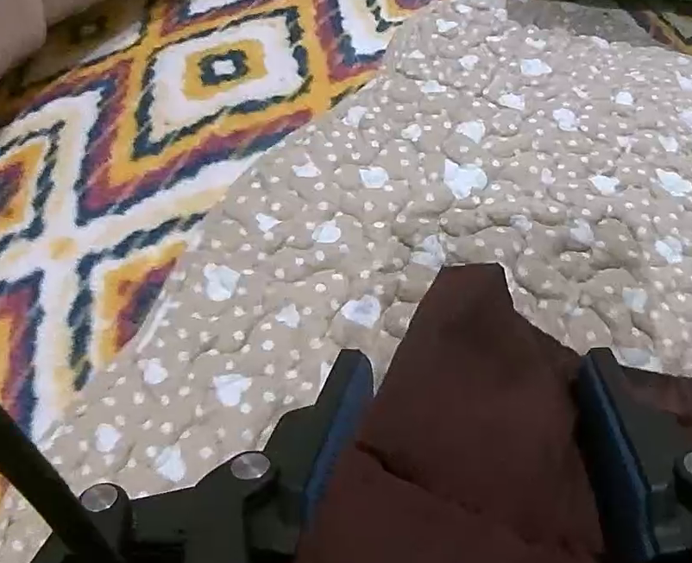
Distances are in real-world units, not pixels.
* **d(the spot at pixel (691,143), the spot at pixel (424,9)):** 173 mm.
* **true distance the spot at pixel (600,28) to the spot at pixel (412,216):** 204 mm.
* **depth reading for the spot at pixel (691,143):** 215 mm.
